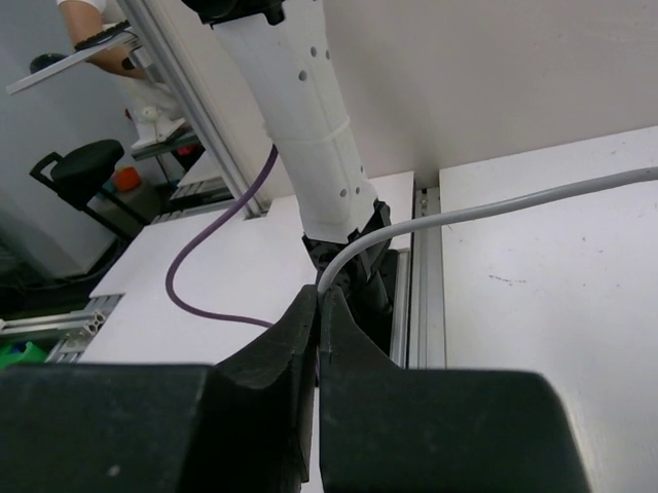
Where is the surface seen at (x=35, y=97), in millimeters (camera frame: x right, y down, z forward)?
(-1612, -782, 2125)

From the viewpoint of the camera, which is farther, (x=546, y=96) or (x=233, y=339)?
(x=546, y=96)

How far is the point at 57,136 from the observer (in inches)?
87.60

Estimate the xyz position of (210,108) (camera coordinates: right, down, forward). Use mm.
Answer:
(-206, -218, 648)

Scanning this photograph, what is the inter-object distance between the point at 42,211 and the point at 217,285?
7.008ft

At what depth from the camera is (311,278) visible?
57.4cm

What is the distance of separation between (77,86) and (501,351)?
2709mm

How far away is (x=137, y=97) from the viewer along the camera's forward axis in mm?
1235

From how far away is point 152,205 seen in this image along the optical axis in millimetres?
2308

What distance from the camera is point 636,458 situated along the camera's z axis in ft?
0.972

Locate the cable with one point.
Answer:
(494, 205)

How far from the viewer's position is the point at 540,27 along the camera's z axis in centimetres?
51.8

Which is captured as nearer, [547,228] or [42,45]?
[547,228]

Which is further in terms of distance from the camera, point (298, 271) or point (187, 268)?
point (187, 268)

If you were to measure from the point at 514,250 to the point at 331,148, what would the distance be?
0.961 feet

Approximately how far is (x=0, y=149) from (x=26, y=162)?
0.389 ft

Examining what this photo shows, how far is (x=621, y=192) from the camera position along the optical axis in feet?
1.641

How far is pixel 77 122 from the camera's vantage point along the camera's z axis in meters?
2.307
